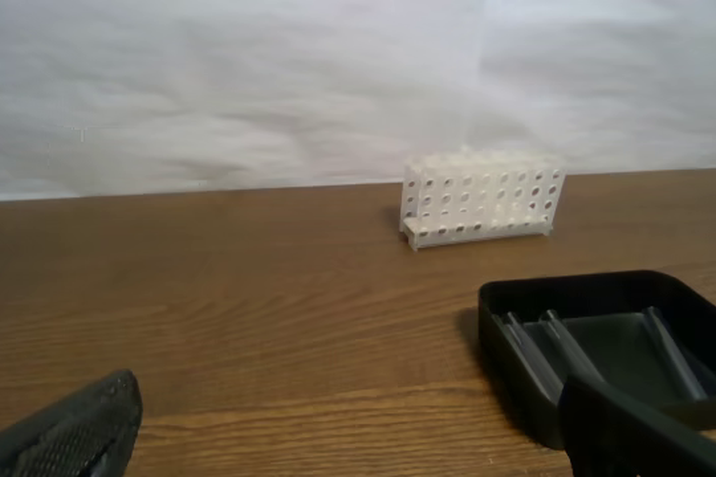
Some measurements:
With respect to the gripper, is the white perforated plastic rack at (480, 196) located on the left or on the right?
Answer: Right.
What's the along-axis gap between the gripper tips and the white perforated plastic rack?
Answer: About 37.8cm.
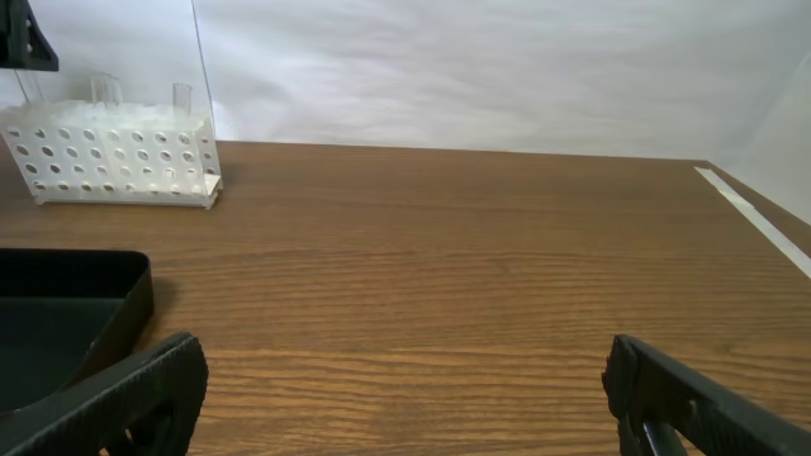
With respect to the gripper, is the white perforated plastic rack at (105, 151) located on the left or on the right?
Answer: Left.
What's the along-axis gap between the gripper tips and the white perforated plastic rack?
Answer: About 29.5cm.
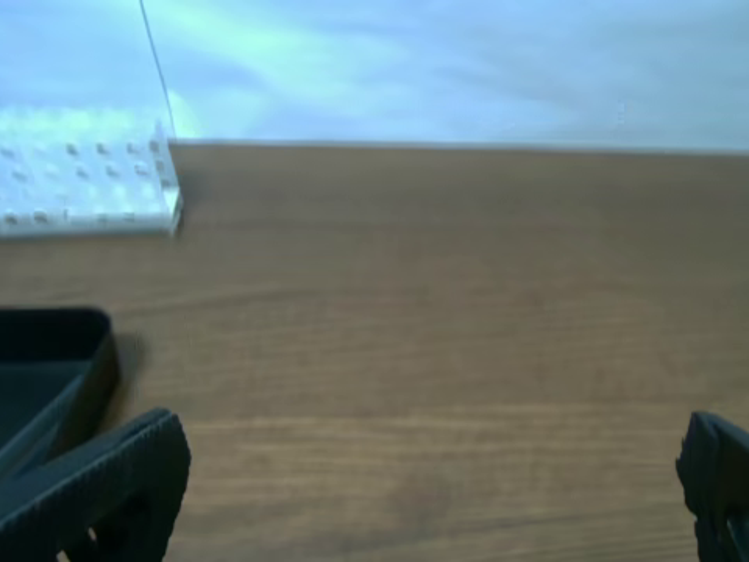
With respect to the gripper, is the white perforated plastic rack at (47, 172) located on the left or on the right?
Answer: Left.
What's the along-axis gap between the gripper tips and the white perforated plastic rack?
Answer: About 29.2cm.
